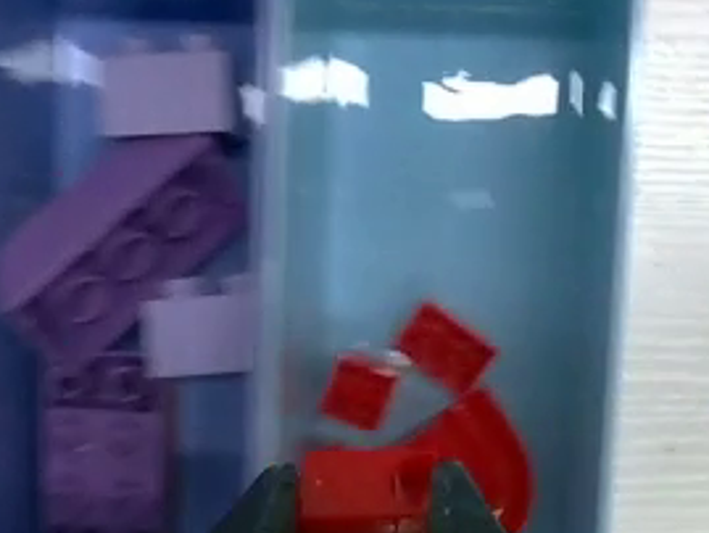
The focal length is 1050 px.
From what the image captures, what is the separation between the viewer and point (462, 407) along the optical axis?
0.274 metres

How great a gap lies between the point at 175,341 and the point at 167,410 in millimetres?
29

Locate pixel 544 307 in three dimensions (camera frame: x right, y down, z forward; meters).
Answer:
(0.051, 0.011, 0.278)

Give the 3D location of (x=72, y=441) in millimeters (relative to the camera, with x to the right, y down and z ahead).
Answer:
(-74, 46, 274)

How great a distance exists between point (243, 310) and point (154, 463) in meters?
0.052

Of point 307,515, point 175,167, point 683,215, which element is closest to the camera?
point 307,515

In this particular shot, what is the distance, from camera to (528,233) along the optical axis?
10.96 inches

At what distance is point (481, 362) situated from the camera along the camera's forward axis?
27.6 cm

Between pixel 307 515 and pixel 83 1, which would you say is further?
pixel 83 1

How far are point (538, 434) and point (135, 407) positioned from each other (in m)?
0.108

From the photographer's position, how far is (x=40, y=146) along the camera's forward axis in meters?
0.276

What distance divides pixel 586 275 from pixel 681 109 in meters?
0.055

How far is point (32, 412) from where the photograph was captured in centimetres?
26.9

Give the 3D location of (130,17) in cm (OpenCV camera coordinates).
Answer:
(-6.0, -6.6, 28.9)

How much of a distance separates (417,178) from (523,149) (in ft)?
0.095

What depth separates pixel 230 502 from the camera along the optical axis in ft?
0.948

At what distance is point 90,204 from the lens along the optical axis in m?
0.252

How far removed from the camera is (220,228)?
26.8 cm

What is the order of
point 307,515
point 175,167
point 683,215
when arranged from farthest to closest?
1. point 683,215
2. point 175,167
3. point 307,515

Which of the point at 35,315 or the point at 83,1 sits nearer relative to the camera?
the point at 35,315

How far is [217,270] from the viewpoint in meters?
0.272
